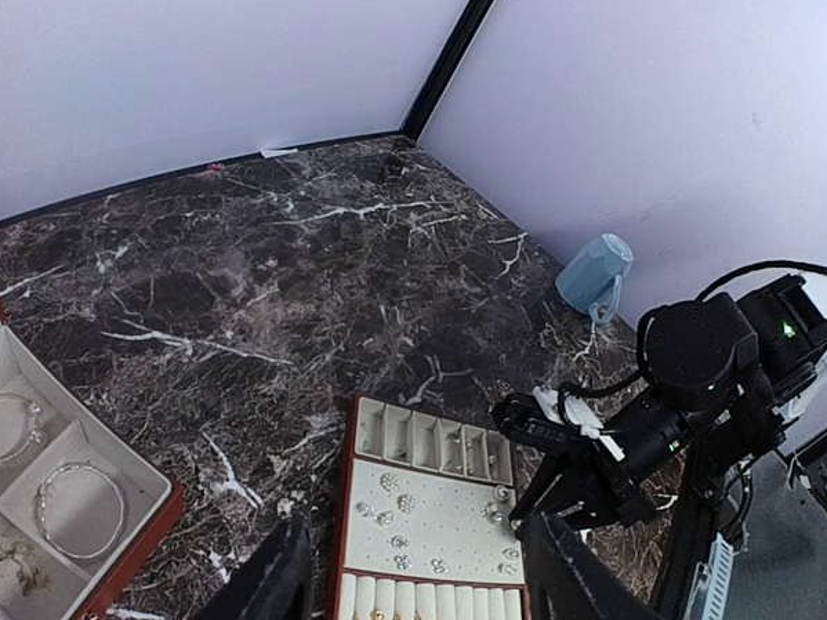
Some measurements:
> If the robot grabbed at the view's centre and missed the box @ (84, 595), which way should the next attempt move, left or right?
Left.
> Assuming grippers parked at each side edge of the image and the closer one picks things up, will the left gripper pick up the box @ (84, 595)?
Yes.
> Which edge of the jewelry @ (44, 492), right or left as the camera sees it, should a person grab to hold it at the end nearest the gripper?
Right.
